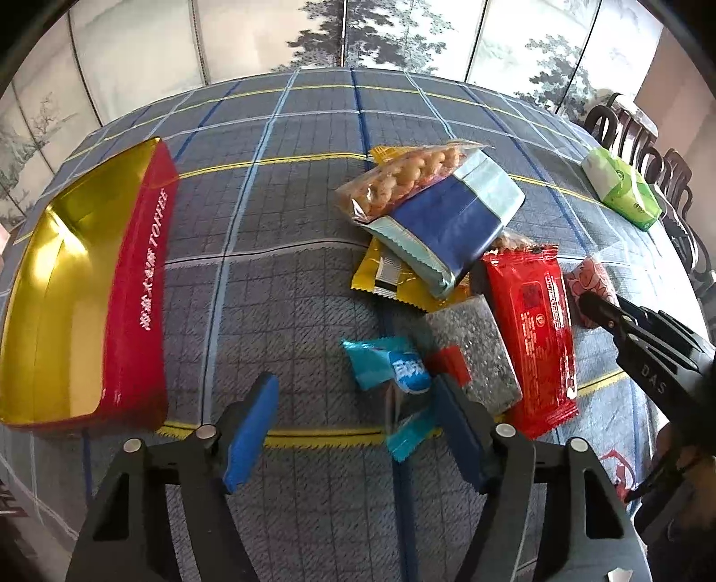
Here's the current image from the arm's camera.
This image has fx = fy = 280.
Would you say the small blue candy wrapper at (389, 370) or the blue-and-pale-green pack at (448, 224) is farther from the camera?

The blue-and-pale-green pack.

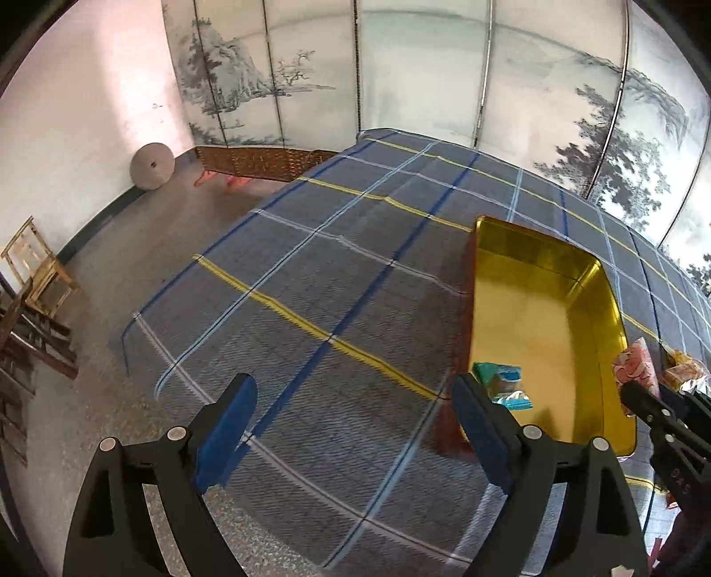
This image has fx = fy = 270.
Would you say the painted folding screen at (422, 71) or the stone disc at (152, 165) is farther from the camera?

The stone disc.

